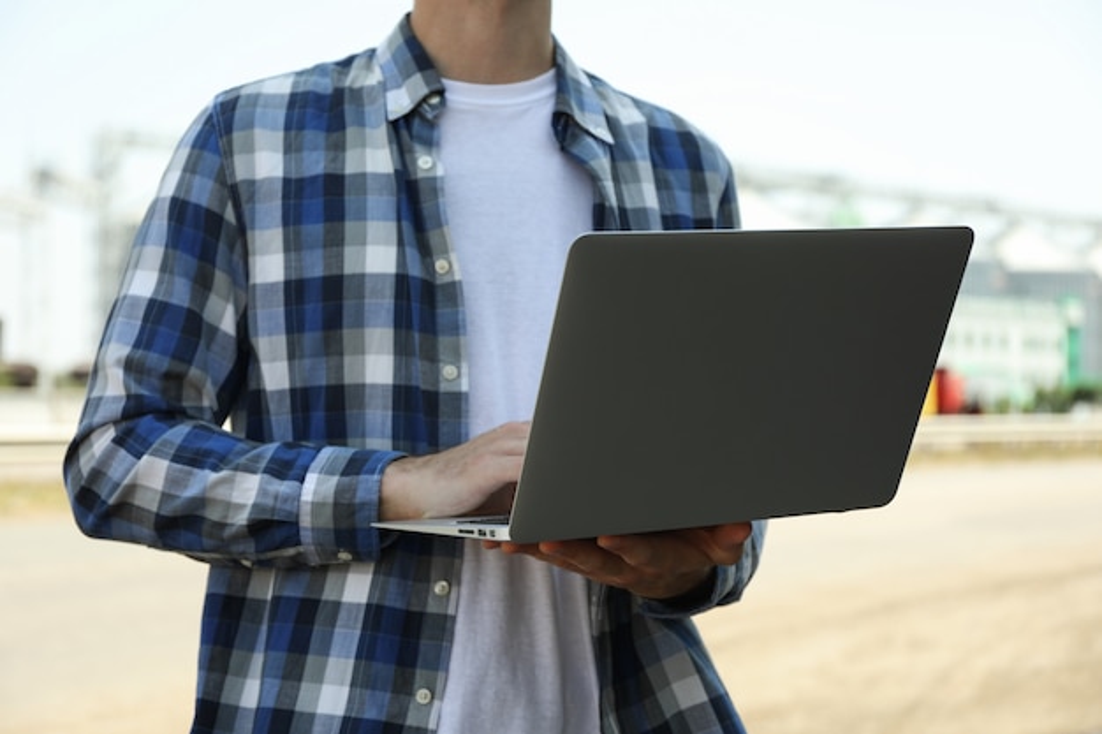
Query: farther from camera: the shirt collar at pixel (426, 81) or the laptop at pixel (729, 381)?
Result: The shirt collar.
